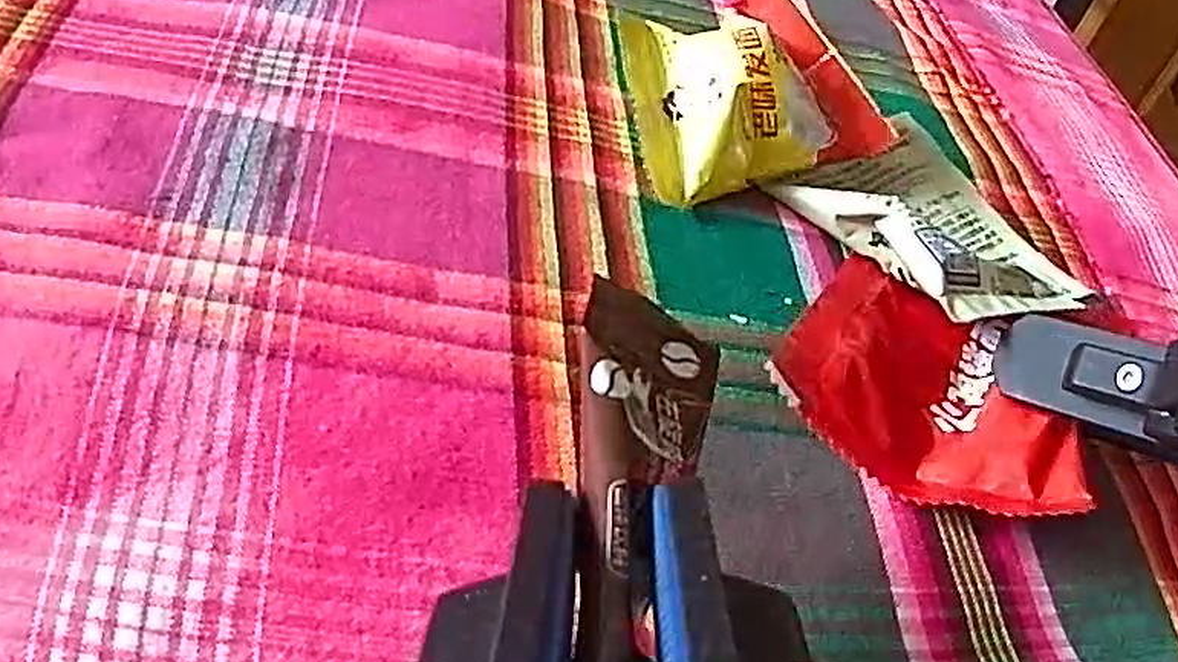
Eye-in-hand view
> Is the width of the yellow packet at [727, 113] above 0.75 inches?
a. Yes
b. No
a. Yes
